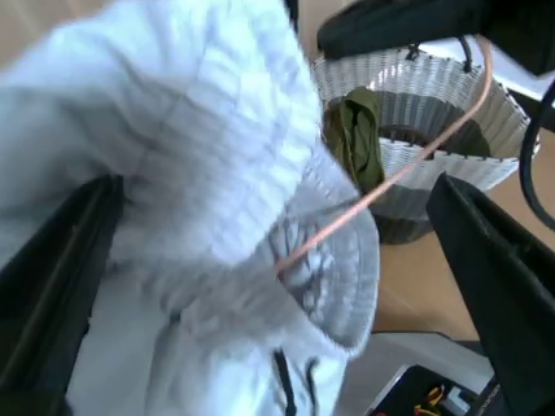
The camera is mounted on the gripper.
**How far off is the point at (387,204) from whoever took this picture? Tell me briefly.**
The point at (387,204) lies at roughly 109.9 cm from the camera.

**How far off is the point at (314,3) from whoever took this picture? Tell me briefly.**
The point at (314,3) lies at roughly 107.5 cm from the camera.

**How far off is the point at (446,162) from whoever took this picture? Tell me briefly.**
The point at (446,162) lies at roughly 93.2 cm from the camera.

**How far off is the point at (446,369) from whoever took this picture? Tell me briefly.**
The point at (446,369) lies at roughly 95.4 cm from the camera.

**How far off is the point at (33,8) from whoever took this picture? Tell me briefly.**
The point at (33,8) lies at roughly 56.7 cm from the camera.

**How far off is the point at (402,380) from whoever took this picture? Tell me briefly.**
The point at (402,380) lies at roughly 95.5 cm from the camera.

